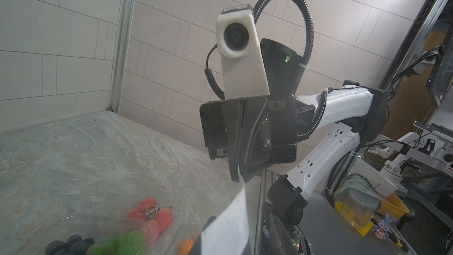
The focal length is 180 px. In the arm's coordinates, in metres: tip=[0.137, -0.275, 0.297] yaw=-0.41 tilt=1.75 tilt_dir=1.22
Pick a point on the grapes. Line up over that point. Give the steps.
Grapes: at (107, 251)
Going straight down, the gripper lands: below the image
Offset right in the image ~ -0.132 m
Offset up in the image ~ 0.111 m
Image right, in the arm's axes = (cos(yaw), sin(yaw)) = (cos(-0.41), sin(-0.41)) = (0.917, -0.399)
Image up, in the arm's axes = (-sin(yaw), cos(yaw)) = (0.399, 0.917)
Move = offset right * image right + offset up * image up = -0.132 * (0.917, -0.399) + 0.111 * (0.399, 0.917) = (-0.077, 0.154) m
New position = tip + move = (0.137, -0.275) + (-0.077, 0.154) = (0.060, -0.121) m
Distance to move = sqrt((-0.077)**2 + 0.154**2) = 0.172 m
Lined up before the move (within 0.02 m)? 0.172 >= 0.02, so no
